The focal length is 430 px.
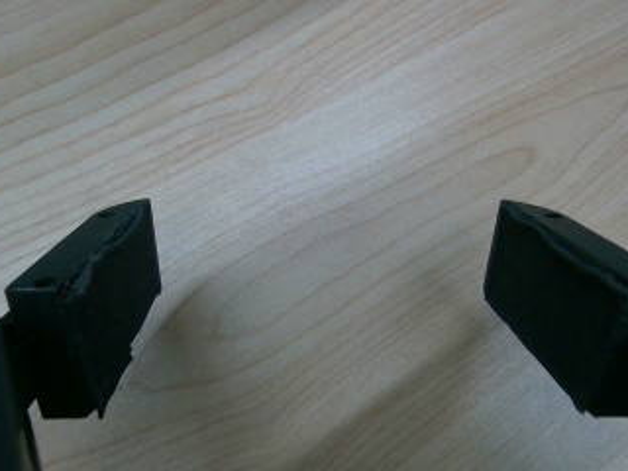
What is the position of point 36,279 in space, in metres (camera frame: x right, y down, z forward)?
(-0.043, 0.007, 0.064)

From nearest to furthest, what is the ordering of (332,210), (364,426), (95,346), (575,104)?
(95,346) < (364,426) < (332,210) < (575,104)

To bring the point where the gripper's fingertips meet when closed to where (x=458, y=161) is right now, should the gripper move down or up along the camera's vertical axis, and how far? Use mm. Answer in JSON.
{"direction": "up", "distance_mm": 24}

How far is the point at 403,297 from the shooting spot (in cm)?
10.9

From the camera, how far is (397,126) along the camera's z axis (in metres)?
0.131

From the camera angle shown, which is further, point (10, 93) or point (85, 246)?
point (10, 93)

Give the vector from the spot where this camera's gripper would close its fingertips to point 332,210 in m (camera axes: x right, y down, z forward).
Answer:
(0.000, -0.009, 0.006)

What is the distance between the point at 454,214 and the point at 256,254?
0.056 meters

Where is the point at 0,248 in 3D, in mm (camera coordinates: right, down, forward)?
(-83, 3, 109)

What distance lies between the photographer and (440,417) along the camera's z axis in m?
0.098

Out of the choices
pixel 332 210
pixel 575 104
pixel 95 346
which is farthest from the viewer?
pixel 575 104

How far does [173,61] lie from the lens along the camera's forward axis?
13.8cm

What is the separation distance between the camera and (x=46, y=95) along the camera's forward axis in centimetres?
13.0

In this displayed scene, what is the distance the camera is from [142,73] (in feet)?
0.444

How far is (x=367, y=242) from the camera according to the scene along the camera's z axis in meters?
0.115

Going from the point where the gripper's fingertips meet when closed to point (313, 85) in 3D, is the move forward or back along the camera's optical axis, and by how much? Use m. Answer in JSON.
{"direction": "forward", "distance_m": 0.025}

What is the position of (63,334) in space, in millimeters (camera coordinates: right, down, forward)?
(-39, 15, 64)

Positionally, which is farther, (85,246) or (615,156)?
(615,156)

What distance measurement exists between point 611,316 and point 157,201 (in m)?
0.104

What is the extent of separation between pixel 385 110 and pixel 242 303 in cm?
7.4

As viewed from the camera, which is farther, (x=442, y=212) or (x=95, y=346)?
(x=442, y=212)

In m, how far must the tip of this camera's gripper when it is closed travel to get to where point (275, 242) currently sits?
0.015

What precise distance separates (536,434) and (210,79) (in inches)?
5.20

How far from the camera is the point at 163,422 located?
0.094 metres

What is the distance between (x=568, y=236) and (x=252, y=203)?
7.5 cm

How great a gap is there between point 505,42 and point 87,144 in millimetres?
141

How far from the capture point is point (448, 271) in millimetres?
112
